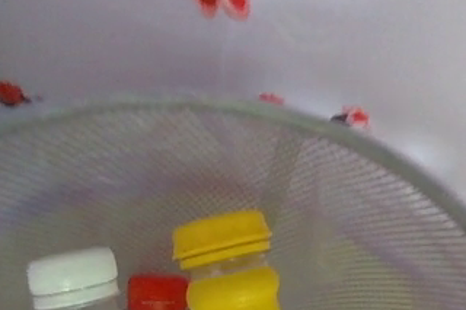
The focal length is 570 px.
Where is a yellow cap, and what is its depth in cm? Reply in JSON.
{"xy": [235, 235], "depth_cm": 24.3}
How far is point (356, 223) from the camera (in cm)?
25.9
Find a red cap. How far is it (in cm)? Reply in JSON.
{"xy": [153, 294], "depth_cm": 28.3}
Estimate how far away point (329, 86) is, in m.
0.459
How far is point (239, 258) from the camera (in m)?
0.243
